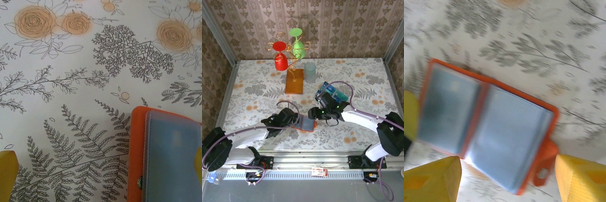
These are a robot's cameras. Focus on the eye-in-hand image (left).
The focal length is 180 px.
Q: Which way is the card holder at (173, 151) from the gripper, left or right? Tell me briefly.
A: Right, I think.
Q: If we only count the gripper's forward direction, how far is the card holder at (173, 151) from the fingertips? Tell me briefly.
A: About 2.5 centimeters.
